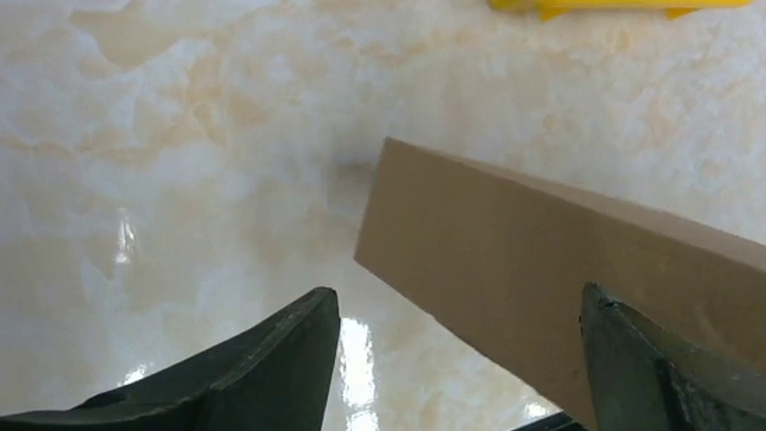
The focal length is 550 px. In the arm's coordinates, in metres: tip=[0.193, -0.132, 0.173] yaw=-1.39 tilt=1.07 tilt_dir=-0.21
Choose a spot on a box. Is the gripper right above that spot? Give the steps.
Box: pixel (491, 248)
Going straight down, the gripper lands at: (280, 286)
Error right in the picture ≈ 0.036 m
Error up in the picture ≈ 0.016 m
Picture right, in the arm's axes = (cos(yaw), sin(yaw)) = (cos(-1.39), sin(-1.39)) = (0.180, -0.984)
Picture up, in the arm's axes = (-sin(yaw), cos(yaw)) = (0.984, 0.180)
Move = error right * picture right + error up * picture up = 0.036 * (0.180, -0.984) + 0.016 * (0.984, 0.180) = (0.022, -0.033) m
Goal = tip + move = (0.193, -0.132) + (0.022, -0.033) = (0.215, -0.165) m
Length of the move = sqrt(0.022^2 + (-0.033)^2) = 0.040 m
Lined up (within 0.02 m)? 0.040 >= 0.02, so no
